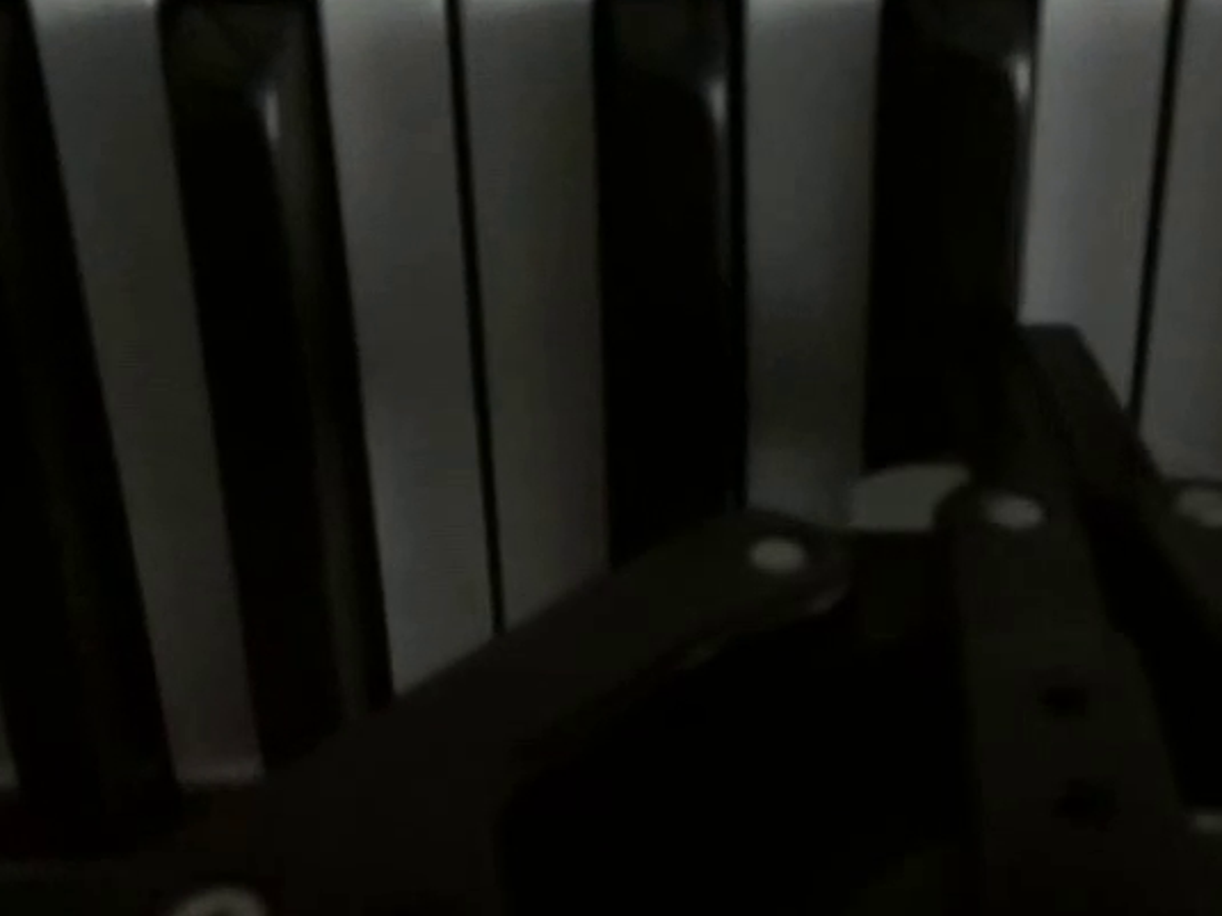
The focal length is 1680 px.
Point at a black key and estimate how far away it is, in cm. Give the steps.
Pixel: (960, 158)
Endpoints: (874, 215), (1024, 220)
Apparent span = √((1024 - 874)² + (220 - 215)²) = 150 px
Actual span ≈ 1.5 cm
Depth = focal length × actual span / apparent span = 1680 × 1.5 / 150 = 16.8 cm
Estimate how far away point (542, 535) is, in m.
0.19
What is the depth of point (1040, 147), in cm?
16.9
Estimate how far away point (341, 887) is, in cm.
8.9
